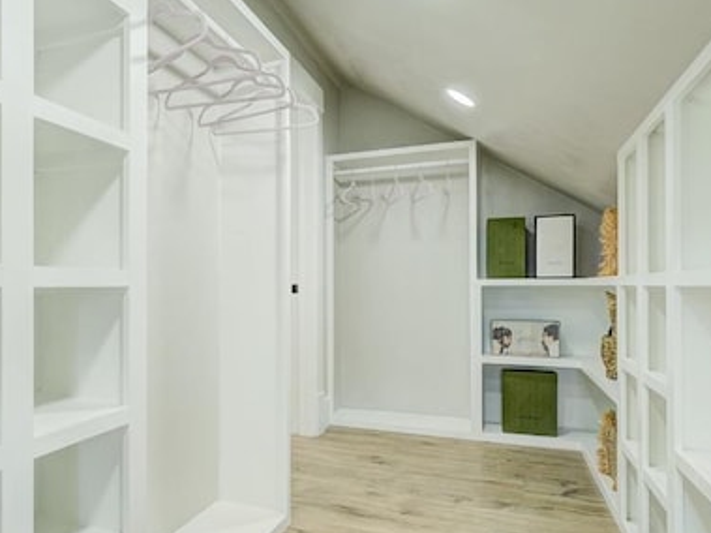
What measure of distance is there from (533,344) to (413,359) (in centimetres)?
78

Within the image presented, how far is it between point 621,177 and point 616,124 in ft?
0.66

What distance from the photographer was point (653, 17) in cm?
152

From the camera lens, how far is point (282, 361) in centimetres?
210

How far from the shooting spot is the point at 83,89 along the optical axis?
1176 mm

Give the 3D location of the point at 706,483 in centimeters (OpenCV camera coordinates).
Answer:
(77, 48, 126)

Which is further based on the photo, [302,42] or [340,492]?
[302,42]

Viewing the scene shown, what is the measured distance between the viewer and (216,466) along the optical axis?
2.17 metres

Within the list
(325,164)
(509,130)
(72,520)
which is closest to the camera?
(72,520)

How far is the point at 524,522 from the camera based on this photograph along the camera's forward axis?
219 cm

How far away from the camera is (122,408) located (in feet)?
3.73

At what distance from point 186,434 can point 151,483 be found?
0.26 metres

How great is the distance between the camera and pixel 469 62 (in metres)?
2.30

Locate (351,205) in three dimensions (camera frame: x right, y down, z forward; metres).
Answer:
(-0.05, -0.44, 3.95)

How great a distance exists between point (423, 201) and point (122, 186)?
9.34 feet

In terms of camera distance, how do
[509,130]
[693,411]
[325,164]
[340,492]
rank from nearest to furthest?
[693,411] < [340,492] < [509,130] < [325,164]

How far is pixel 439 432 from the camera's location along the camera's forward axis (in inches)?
136

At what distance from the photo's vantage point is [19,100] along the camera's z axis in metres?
0.89

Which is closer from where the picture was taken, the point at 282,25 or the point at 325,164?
the point at 282,25

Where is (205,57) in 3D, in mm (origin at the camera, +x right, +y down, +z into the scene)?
(-618, -842, 2135)

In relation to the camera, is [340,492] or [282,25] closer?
[340,492]

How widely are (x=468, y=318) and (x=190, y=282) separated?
2148mm

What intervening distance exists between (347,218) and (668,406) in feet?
8.83
